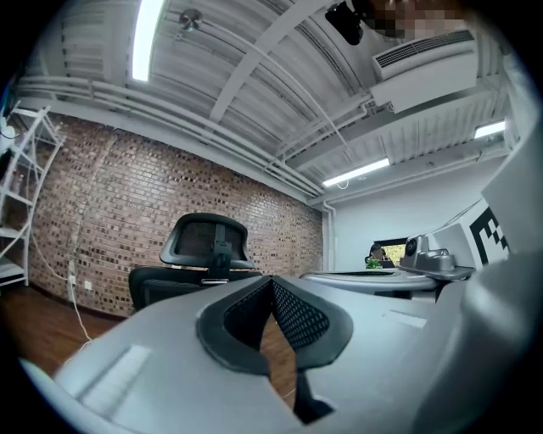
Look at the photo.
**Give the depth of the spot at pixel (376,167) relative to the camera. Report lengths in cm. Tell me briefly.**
The spot at pixel (376,167) is at a depth of 175.0cm.

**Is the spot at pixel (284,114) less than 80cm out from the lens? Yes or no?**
No.

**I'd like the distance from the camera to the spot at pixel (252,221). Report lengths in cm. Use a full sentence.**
From the lens, the spot at pixel (252,221) is about 214.3cm away.

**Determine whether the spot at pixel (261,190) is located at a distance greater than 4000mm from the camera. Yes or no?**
No.

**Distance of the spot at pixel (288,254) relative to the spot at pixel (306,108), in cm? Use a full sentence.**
A string stretched from the spot at pixel (306,108) to the spot at pixel (288,254) would measure 259.3cm.

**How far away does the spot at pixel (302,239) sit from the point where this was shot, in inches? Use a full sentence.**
The camera is separated from the spot at pixel (302,239) by 117.7in.

